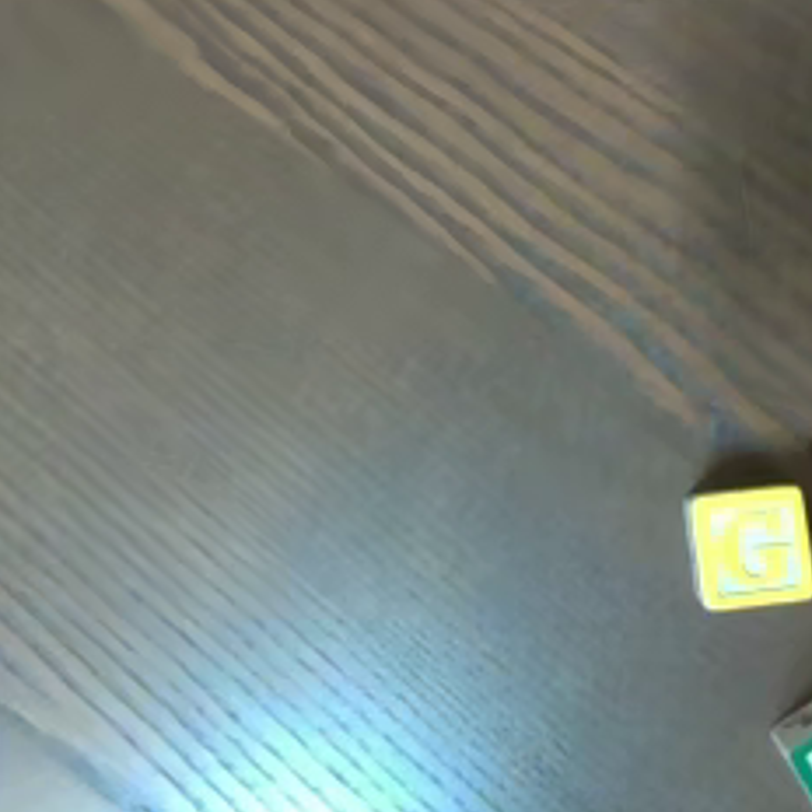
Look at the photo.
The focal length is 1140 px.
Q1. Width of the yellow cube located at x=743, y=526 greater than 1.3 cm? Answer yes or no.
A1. yes

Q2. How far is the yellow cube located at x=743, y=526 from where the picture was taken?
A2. 30.6 cm

